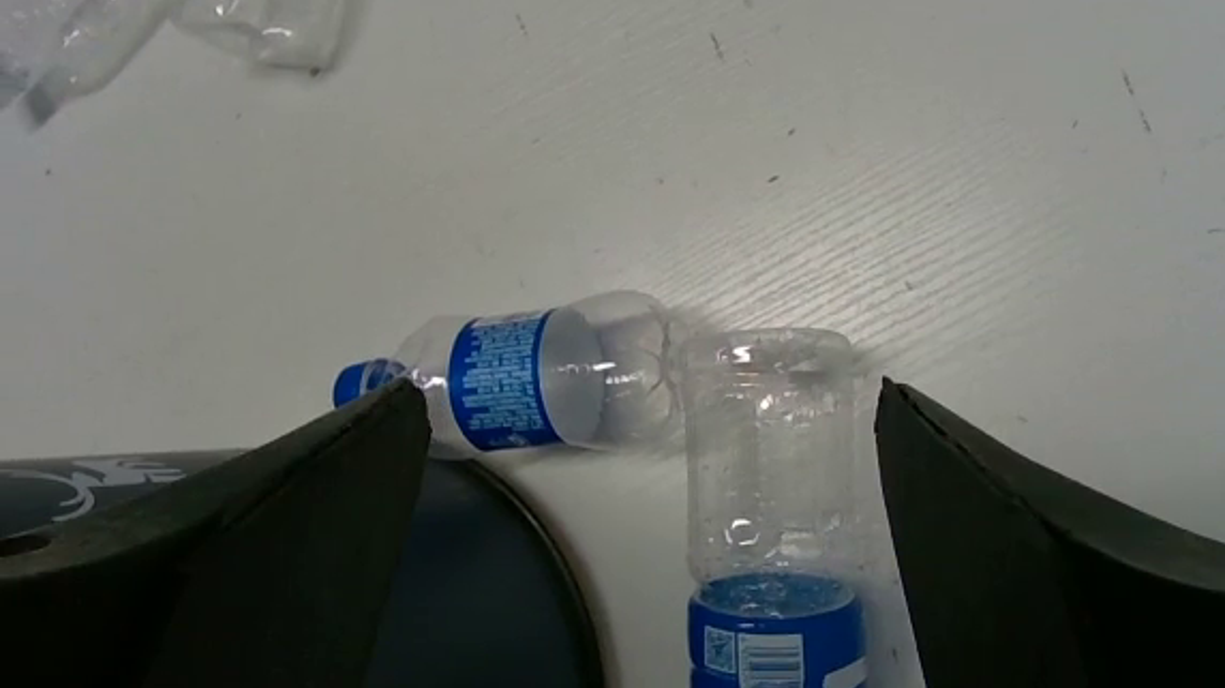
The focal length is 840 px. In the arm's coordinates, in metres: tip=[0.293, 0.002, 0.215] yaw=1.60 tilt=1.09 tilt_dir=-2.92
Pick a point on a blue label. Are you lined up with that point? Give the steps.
Blue label: pixel (778, 639)
Spot straight below the gripper: (846, 433)
Offset right in the picture ≈ -0.014 m
Offset up in the picture ≈ -0.069 m
Picture right, in the arm's axes = (cos(yaw), sin(yaw)) = (cos(1.60), sin(1.60)) = (-0.029, 1.000)
Picture up, in the arm's axes = (-sin(yaw), cos(yaw)) = (-1.000, -0.029)
Move = offset right · picture right + offset up · picture up = -0.014 · (-0.029, 1.000) + (-0.069) · (-1.000, -0.029) = (0.069, -0.012) m
Goal = tip + move = (0.293, 0.002) + (0.069, -0.012) = (0.362, -0.010) m
Length of the move = √(0.069² + (-0.012)²) = 0.070 m
Lined up (within 0.02 m)? 0.070 ≥ 0.02, so no
